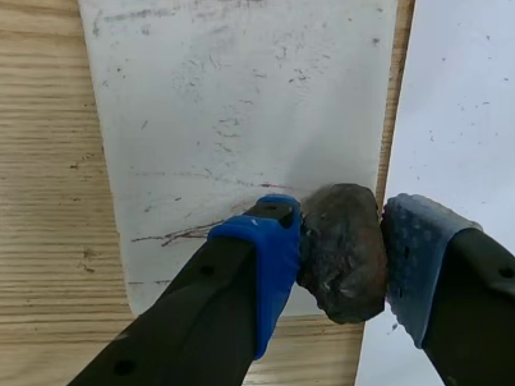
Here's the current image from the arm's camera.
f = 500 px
(1) Would the gripper, opening to 4.4 cm, be wide enough for the dark lumpy mineral?
a. No
b. Yes
Solution: b
(2) To bring the dark lumpy mineral to the white rectangular streak plate seen at [238, 23], should the robot move it toward the left or the right side of the image?
a. right
b. left
Solution: b
(3) Measured from the dark lumpy mineral, is the white rectangular streak plate seen at [238, 23] up or down in the camera frame?
a. up
b. down
Solution: a
